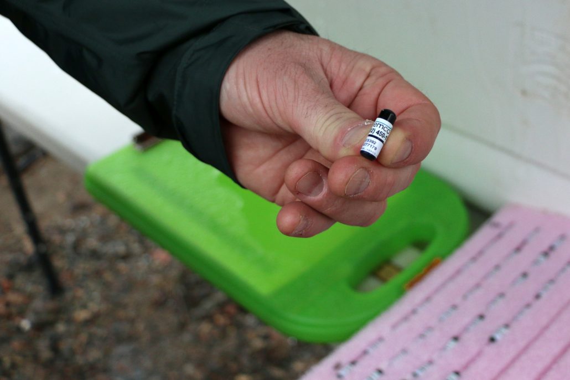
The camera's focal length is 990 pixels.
Camera distance of the spot at pixel (504, 175)?
=> 76.0 cm, roughly.
Camera distance of the small cylindrical tag near (378, 134)?
=> 48.0 cm, roughly.
Camera distance of the green plastic case near (270, 255)?
=> 76.5 cm, roughly.
Camera distance of the spot at pixel (512, 139)?
=> 73.1 cm, roughly.
